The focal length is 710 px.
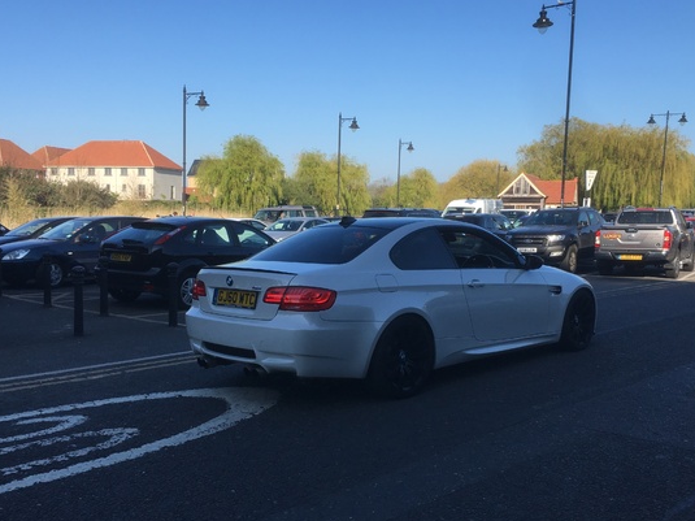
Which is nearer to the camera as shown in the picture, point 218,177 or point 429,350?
point 429,350

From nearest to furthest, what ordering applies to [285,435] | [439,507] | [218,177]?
1. [439,507]
2. [285,435]
3. [218,177]

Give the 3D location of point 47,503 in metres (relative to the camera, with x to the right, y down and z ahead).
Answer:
(-1.64, 1.33, 3.94)

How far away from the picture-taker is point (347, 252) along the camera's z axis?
615 cm

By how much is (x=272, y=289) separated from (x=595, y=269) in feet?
57.3

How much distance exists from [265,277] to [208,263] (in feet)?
20.8

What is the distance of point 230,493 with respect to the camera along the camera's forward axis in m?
4.09

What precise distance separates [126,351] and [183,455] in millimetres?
3827

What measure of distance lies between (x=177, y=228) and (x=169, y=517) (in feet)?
27.7

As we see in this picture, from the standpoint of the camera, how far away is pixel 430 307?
6171 millimetres

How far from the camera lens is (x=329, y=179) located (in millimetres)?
76376

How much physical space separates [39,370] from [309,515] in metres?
4.51

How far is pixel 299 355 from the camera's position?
5435 mm

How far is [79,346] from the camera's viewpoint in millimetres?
8602

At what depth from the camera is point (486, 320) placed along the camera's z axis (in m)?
6.79

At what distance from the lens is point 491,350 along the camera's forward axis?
6874mm

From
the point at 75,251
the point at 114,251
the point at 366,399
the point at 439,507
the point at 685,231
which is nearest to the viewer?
the point at 439,507

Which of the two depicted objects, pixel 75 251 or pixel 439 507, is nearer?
pixel 439 507

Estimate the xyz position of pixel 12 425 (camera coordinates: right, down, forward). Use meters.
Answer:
(-2.50, 1.23, 5.37)

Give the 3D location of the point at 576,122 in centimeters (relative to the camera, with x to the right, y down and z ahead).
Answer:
(2382, -1434, 7401)

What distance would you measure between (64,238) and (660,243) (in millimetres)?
14003

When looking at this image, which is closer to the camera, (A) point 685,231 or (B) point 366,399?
(B) point 366,399

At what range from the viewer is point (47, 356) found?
7.98m
